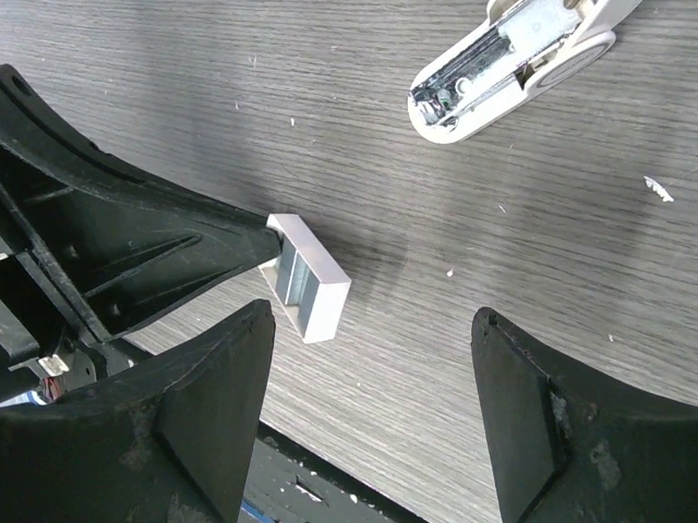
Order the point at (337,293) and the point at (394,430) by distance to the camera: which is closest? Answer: the point at (337,293)
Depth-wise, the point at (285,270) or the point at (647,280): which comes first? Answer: the point at (647,280)
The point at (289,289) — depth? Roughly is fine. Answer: 8 inches
